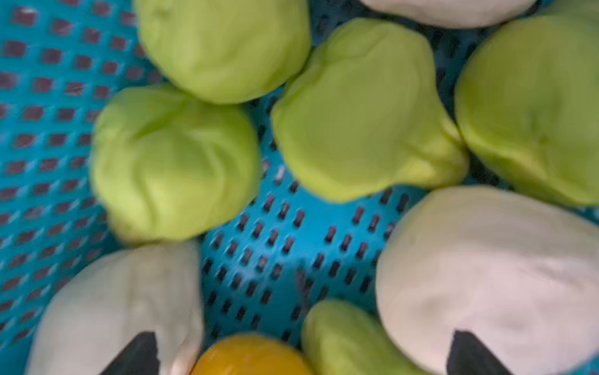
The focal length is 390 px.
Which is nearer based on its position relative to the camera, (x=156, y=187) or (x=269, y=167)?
(x=156, y=187)

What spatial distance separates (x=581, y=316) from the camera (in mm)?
133

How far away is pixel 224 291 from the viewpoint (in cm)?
22.4

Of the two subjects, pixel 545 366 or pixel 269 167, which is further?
pixel 269 167

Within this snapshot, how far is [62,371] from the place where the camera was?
17.0 centimetres

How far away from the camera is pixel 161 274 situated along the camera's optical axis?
185 millimetres

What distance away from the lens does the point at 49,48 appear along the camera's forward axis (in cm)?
13.5

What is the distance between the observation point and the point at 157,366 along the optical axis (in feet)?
0.339

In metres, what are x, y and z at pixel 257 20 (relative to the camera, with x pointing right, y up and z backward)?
(-0.015, 0.056, -0.133)

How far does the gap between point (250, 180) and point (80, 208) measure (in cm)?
8.4

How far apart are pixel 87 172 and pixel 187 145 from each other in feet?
0.194

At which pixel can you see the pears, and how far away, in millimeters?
(362, 108), 140 millimeters

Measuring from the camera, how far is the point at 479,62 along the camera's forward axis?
150 millimetres

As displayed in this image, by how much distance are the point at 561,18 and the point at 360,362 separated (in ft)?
0.513

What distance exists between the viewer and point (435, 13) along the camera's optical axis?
5.55 inches

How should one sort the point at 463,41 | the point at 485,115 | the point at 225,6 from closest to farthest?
the point at 225,6
the point at 485,115
the point at 463,41

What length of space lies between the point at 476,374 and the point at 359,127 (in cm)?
8.0

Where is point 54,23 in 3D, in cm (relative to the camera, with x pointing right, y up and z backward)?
(-8.8, 5.5, -13.3)
